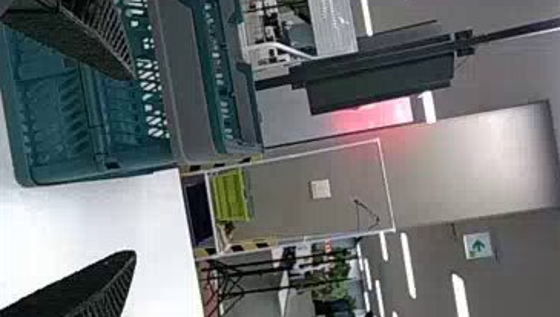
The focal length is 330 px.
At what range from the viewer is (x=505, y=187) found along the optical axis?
7.363 feet

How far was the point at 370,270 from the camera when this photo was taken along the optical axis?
6.902m

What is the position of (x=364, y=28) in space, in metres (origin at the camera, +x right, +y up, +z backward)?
(1.614, 2.509, -6.487)

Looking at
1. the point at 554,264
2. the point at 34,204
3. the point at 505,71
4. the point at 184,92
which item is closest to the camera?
the point at 184,92

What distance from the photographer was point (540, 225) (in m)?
2.502

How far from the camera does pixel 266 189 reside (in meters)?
2.416

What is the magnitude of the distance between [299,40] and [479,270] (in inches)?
287.12

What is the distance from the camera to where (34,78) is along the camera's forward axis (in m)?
0.373

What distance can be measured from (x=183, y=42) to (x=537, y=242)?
3105 millimetres

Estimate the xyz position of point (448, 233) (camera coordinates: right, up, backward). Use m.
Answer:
(2.125, -0.951, -4.242)

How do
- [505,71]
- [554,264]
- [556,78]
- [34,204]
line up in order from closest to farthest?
[34,204], [556,78], [554,264], [505,71]

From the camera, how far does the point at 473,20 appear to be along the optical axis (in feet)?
9.895

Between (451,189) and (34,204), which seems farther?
(451,189)

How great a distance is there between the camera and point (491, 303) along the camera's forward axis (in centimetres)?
340.3

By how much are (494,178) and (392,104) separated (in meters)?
0.833

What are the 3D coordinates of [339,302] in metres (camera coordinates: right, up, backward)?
(1.249, -3.034, -6.975)

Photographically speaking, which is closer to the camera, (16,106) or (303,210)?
(16,106)

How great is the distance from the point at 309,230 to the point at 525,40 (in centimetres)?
203.1

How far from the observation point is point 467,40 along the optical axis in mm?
1530

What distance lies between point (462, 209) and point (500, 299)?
166.6 cm

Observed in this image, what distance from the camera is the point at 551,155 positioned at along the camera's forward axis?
87.39 inches

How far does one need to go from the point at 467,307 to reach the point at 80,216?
4.634 m

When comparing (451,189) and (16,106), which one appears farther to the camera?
(451,189)
